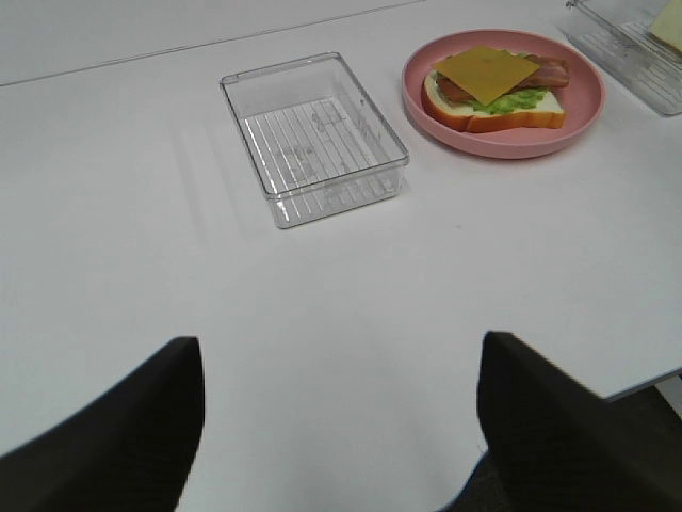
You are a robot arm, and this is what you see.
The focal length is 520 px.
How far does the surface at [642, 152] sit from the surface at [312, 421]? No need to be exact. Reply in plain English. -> About 0.42 m.
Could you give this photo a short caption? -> An open sandwich on a pink plate beside a clear tray on a white table.
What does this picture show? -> A robot gripper's dark fingers reach over a white tabletop that holds an empty clear basket, a pink plate with bread, lettuce, bacon and a yellow slice, and part of another basket at the corner.
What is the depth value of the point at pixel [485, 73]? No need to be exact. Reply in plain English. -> I'd say 0.56 m.
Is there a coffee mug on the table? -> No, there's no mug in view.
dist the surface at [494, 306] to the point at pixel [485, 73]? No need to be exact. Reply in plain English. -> I'd say 0.27 m.
